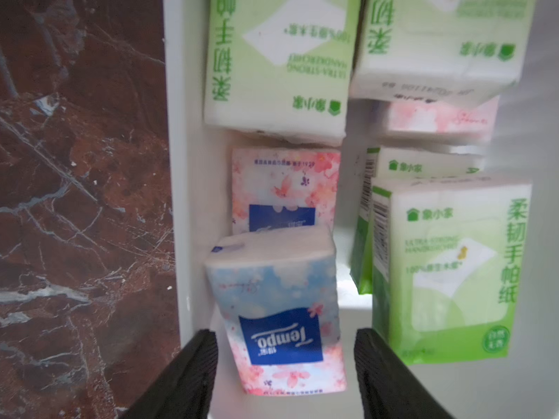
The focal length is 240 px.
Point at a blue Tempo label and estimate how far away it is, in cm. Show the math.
Pixel: (282, 339)
Edge pixels: (245, 342), (319, 333)
Size in pixels = sqrt((319 - 245)**2 + (342 - 333)**2) = 75 px
True size ~ 3.2 cm
Depth = focal length * true size / size in pixels = 240 * 3.2 / 75 = 10.2 cm
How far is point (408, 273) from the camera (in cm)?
9.0
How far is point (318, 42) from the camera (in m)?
0.075
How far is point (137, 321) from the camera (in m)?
0.162
